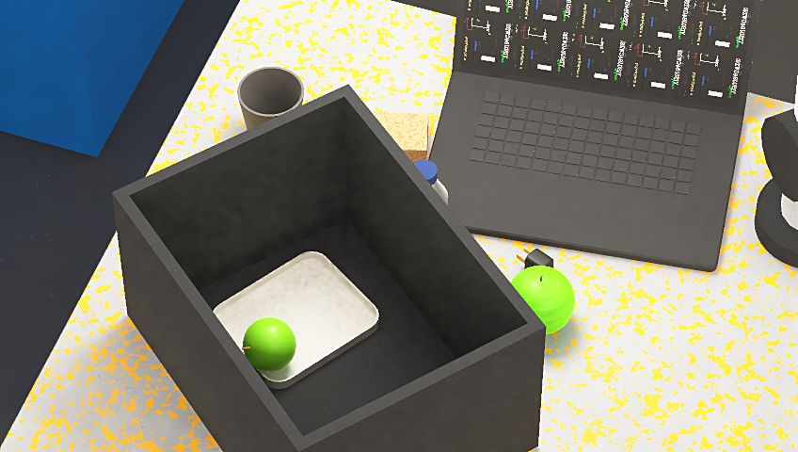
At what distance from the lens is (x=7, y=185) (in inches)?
166.41

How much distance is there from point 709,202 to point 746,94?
157mm

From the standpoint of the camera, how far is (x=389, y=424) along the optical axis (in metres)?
2.88

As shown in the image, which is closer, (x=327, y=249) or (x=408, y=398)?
(x=408, y=398)

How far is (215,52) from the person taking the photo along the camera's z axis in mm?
3466

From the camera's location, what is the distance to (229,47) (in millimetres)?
3471

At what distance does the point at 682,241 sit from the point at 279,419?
0.64m

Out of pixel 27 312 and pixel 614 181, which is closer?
pixel 614 181

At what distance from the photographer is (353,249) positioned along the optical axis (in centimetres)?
326.7

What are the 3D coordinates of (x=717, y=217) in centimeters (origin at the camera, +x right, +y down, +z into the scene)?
(37.4, -1.0, 328.4)

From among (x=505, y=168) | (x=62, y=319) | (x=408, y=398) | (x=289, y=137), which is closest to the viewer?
(x=408, y=398)

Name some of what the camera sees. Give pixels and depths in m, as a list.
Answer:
- tray (307, 310): 3.207 m

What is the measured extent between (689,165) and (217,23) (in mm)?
1296

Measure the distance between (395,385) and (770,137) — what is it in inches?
20.04

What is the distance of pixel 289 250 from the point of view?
10.715 ft

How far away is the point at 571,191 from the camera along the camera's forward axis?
130.28 inches

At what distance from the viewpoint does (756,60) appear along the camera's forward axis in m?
4.38

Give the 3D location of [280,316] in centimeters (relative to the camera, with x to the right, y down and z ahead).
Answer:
(-13.5, 10.4, 320.1)
